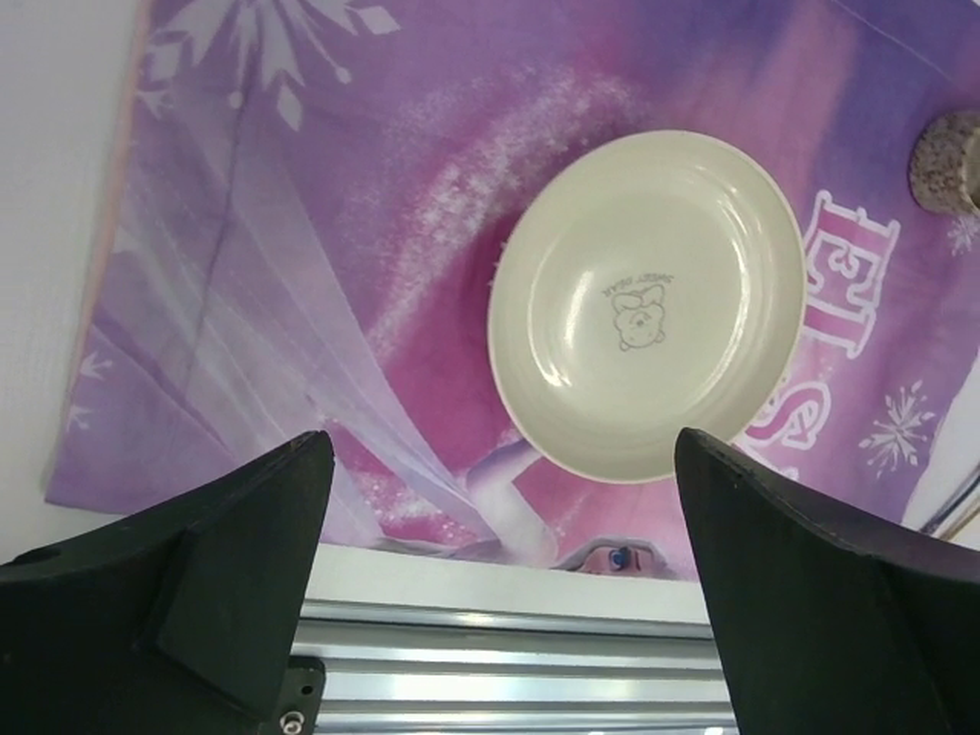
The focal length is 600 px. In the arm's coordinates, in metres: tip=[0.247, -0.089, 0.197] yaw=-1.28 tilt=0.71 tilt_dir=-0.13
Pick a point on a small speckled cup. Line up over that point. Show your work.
Small speckled cup: pixel (944, 172)
Where the gripper would land: (394, 331)
Gap right in the picture ≈ 0.340 m
Gap up in the picture ≈ 0.084 m
Picture right, in the arm's axes = (cos(yaw), sin(yaw)) = (cos(-1.28), sin(-1.28)) = (0.287, -0.958)
Picture up, in the arm's axes = (-sin(yaw), cos(yaw)) = (0.958, 0.287)
Move = gap right × picture right + gap up × picture up = 0.340 × (0.287, -0.958) + 0.084 × (0.958, 0.287) = (0.178, -0.302) m
New position = tip + move = (0.247, -0.089) + (0.178, -0.302) = (0.425, -0.391) m
Length of the move = √(0.178² + (-0.302)²) = 0.351 m
Already lined up (within 0.02 m)? 0.351 ≥ 0.02, so no
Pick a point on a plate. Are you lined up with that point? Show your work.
Plate: pixel (648, 297)
Where the gripper would land: (394, 331)
Gap right in the picture ≈ 0.148 m
Gap up in the picture ≈ 0.012 m
Picture right, in the arm's axes = (cos(yaw), sin(yaw)) = (cos(-1.28), sin(-1.28)) = (0.287, -0.958)
Picture up, in the arm's axes = (-sin(yaw), cos(yaw)) = (0.958, 0.287)
Move = gap right × picture right + gap up × picture up = 0.148 × (0.287, -0.958) + 0.012 × (0.958, 0.287) = (0.054, -0.138) m
New position = tip + move = (0.247, -0.089) + (0.054, -0.138) = (0.301, -0.227) m
Length of the move = √(0.054² + (-0.138)²) = 0.148 m
Lined up (within 0.02 m)? 0.148 ≥ 0.02, so no
